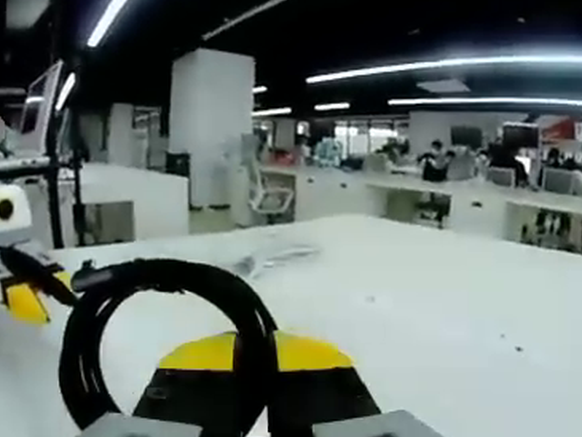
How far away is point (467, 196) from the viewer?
6.879ft

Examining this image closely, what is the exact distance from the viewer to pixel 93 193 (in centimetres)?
186.7

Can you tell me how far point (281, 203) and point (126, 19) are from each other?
126.74 inches

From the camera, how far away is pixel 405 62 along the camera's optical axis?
4415mm

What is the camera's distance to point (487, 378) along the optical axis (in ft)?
0.908

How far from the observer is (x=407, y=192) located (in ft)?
10.412

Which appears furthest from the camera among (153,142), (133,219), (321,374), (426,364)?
(153,142)

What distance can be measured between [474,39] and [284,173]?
2994 mm

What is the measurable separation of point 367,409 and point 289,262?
572mm

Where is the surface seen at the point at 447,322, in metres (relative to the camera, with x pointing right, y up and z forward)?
(0.211, -0.142, 0.405)

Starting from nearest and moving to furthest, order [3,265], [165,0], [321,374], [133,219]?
[321,374]
[3,265]
[133,219]
[165,0]

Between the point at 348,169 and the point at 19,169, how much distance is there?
3827 mm

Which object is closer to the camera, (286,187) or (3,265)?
(3,265)

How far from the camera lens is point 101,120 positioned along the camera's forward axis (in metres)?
4.741

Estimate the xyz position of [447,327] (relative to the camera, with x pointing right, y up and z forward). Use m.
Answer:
(0.205, -0.144, 0.391)

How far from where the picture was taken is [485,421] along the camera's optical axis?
0.217 m

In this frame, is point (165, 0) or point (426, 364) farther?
point (165, 0)

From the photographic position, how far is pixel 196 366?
3.54 inches

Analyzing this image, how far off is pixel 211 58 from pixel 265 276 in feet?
16.073

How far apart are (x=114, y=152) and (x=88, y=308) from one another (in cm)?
561.2

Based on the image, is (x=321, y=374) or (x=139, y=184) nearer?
(x=321, y=374)

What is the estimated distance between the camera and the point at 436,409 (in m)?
0.246

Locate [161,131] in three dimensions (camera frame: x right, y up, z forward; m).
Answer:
(-2.109, 1.413, 5.117)
